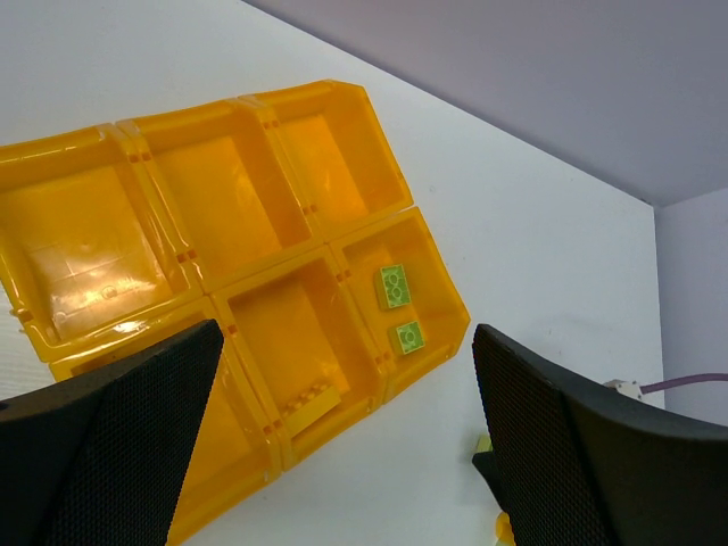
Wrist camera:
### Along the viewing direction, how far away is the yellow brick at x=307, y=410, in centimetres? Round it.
43

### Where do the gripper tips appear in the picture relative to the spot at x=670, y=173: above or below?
below

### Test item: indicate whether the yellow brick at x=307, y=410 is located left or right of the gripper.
left

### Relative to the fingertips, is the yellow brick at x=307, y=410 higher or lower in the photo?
lower

